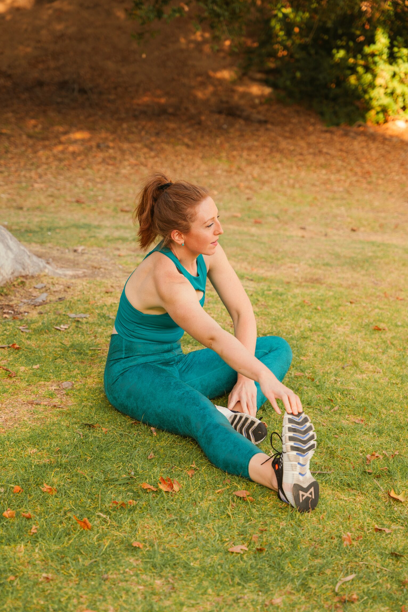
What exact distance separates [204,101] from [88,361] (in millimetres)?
14557

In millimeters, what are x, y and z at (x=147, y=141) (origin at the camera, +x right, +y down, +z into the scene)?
(-1462, -4273, 14522)

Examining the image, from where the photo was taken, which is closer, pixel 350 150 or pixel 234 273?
pixel 234 273

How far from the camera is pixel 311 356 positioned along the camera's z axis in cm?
475

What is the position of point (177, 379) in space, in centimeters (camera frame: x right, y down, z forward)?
(-16, 44, 333)

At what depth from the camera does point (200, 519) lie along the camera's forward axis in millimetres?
2679

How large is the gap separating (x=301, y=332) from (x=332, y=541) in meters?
2.79

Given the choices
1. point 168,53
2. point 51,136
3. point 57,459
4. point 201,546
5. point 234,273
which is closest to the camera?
point 201,546

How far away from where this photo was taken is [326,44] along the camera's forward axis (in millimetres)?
16990

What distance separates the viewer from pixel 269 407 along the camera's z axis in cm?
387

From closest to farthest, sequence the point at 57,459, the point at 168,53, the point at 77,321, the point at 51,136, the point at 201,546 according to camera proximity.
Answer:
the point at 201,546, the point at 57,459, the point at 77,321, the point at 51,136, the point at 168,53

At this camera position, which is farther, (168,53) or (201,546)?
(168,53)

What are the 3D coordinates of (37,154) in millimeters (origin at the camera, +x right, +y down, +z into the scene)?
(-3828, -3472, 12805)

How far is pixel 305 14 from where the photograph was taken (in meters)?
15.4

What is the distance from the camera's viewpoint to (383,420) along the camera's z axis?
3768mm

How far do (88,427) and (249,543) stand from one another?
52.0 inches

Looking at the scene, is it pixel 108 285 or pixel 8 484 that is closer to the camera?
pixel 8 484

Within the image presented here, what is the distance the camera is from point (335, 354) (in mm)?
4807

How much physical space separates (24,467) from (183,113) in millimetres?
15098

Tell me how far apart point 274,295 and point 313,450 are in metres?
3.63

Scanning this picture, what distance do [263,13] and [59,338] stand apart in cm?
1525

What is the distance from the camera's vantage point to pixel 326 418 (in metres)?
3.76

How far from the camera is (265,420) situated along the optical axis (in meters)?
3.65
